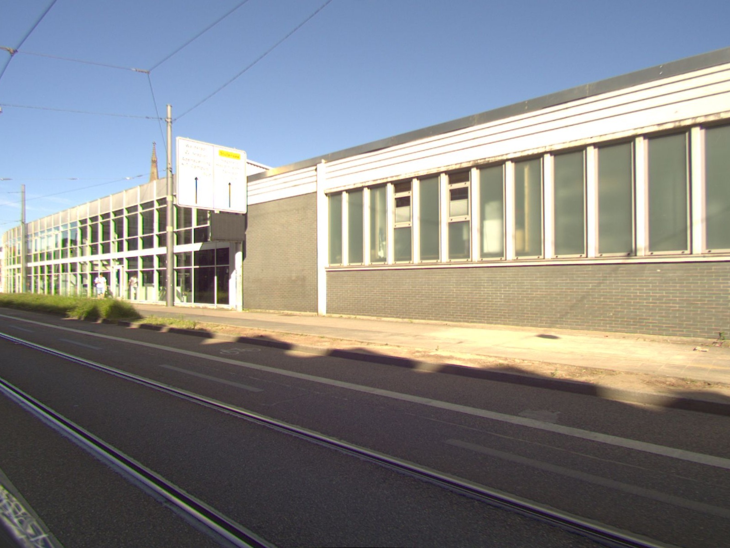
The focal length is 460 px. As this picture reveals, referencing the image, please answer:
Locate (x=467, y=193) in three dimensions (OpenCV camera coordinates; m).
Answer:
(3.62, -2.74, 16.02)

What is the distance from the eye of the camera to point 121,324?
17380mm

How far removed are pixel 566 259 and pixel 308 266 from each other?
31.3 ft

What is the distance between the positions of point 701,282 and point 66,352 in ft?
44.9

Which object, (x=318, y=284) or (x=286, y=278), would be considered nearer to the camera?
(x=318, y=284)

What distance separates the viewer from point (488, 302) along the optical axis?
41.5ft

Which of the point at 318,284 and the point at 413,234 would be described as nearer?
the point at 413,234

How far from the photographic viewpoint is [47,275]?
40.6 meters

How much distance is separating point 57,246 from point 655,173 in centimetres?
4240

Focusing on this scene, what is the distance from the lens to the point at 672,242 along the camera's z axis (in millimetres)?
9936

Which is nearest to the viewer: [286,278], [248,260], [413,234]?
[413,234]

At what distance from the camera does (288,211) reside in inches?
725

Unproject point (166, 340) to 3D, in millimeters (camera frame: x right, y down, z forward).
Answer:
(-5368, 1740, 12283)

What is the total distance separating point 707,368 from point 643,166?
4.95 metres

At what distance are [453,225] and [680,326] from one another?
6.08m

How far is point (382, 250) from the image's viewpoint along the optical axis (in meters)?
15.3

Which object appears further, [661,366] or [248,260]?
[248,260]

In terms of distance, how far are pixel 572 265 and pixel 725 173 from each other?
3.44 meters

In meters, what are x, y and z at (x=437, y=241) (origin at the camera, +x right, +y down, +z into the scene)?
(2.22, -0.97, 13.92)

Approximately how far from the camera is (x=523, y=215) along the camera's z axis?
12135 mm

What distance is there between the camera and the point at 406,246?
14544mm

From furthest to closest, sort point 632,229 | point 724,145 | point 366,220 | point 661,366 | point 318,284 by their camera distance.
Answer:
point 318,284 > point 366,220 > point 632,229 > point 724,145 > point 661,366

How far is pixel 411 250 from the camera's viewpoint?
47.5 ft
